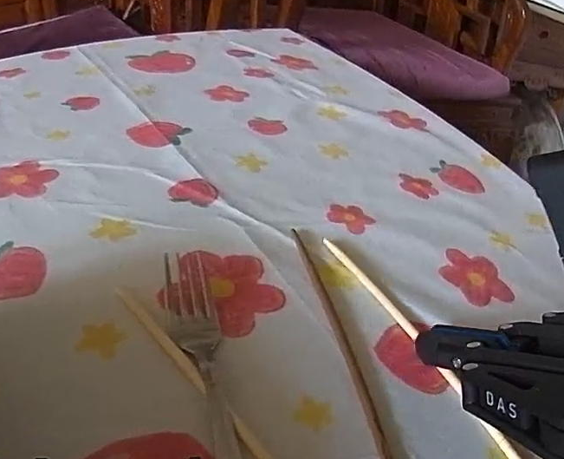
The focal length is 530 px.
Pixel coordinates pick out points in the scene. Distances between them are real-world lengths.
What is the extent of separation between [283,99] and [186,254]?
0.912ft

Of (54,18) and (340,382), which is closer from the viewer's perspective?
(340,382)

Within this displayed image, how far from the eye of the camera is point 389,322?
303mm

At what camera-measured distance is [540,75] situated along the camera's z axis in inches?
58.35

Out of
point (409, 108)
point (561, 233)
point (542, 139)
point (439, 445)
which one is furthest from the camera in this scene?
point (542, 139)

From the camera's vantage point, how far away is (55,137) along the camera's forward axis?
1.380ft

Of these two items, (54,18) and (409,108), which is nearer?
(409,108)

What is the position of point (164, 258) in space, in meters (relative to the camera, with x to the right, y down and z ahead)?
(-0.070, 0.017, 0.313)

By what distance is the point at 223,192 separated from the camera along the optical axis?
1.248 feet

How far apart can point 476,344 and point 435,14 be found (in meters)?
1.377

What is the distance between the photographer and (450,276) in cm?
35.1

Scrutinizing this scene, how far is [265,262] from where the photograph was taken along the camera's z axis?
325mm

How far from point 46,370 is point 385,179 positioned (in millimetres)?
309

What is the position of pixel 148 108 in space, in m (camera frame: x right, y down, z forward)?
(-0.119, -0.117, 0.485)

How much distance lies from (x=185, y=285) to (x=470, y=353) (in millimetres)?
158

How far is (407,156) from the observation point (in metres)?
0.484

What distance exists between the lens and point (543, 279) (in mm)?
375
